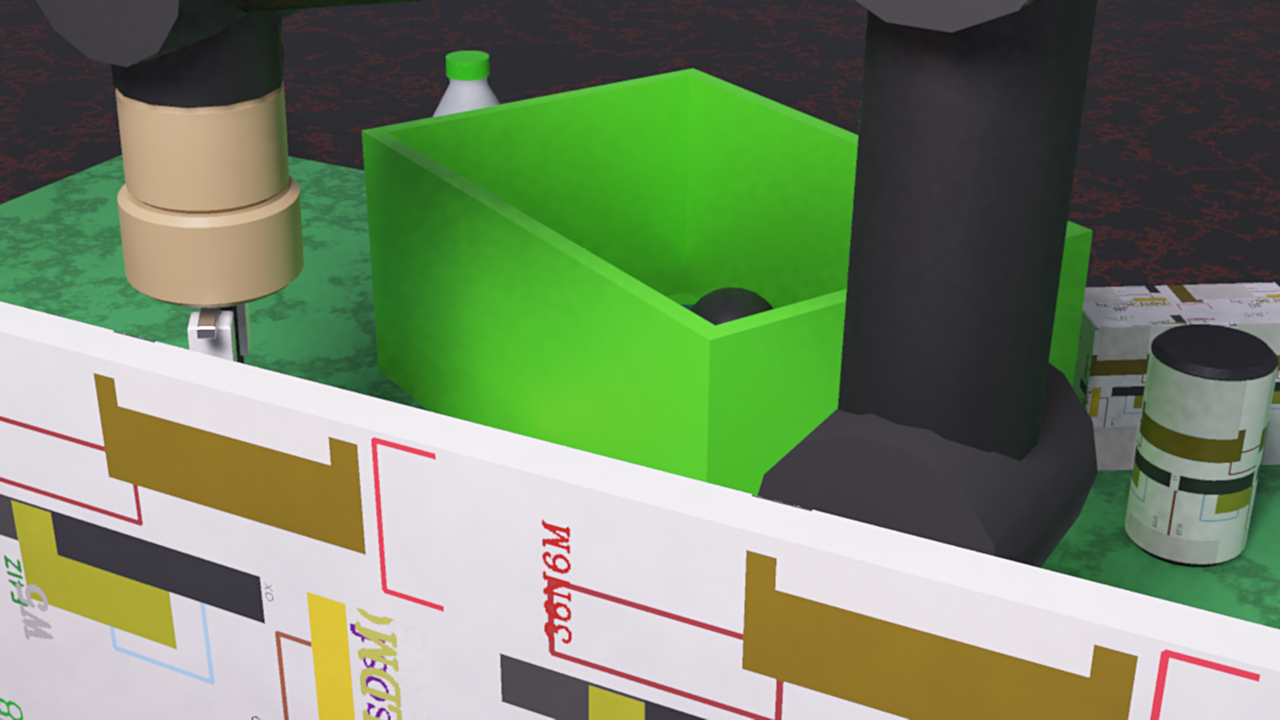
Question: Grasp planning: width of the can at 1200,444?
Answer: Looks like 6.5 centimetres.

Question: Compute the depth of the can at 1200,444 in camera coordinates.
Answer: Approximately 91.8 centimetres.

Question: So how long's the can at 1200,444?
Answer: It comes to about 13.4 centimetres.

